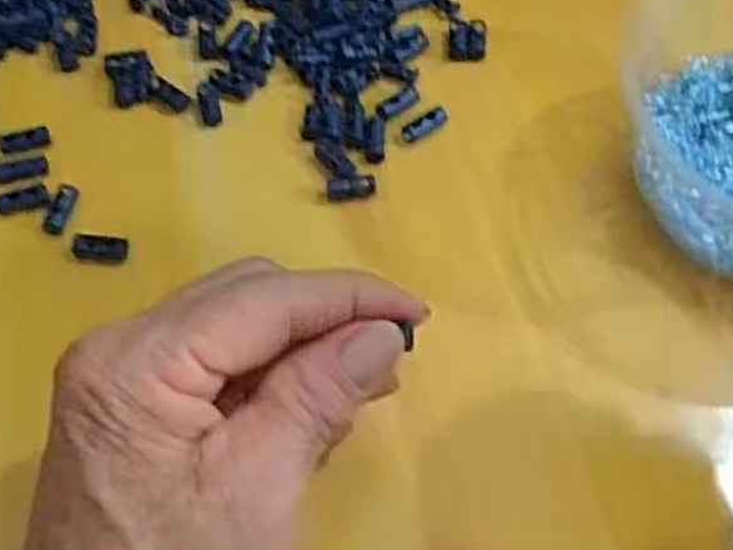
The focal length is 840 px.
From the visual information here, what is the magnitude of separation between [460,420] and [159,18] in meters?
0.213

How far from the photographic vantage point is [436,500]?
252 mm

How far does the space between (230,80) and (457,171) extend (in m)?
0.099

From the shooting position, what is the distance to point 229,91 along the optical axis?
1.090 ft

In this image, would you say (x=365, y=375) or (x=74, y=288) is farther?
(x=74, y=288)

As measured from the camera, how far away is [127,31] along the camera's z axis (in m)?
0.349

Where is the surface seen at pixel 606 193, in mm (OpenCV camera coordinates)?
(91, -31, 316)

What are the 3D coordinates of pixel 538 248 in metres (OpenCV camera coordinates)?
(0.062, -0.010, 0.302)

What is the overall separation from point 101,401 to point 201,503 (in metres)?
0.032

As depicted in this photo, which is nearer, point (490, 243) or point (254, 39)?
point (490, 243)

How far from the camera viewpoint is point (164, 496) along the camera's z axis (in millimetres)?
184

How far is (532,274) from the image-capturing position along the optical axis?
295 millimetres

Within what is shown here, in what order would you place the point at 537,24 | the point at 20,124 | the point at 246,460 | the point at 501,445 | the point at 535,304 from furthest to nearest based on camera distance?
the point at 537,24, the point at 20,124, the point at 535,304, the point at 501,445, the point at 246,460

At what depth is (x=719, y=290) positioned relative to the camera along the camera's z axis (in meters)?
0.294

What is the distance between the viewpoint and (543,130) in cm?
33.1

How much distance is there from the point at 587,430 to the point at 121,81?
0.219m

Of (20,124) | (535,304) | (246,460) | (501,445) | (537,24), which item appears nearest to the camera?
(246,460)

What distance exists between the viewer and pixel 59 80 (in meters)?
0.335

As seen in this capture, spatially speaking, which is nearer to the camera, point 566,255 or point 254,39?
point 566,255

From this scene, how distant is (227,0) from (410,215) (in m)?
0.131

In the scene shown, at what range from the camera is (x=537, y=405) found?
26.9cm

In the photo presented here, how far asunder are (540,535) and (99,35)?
0.260 m

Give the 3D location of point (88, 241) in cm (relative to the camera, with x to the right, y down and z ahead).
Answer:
(-9.6, -1.1, 29.1)
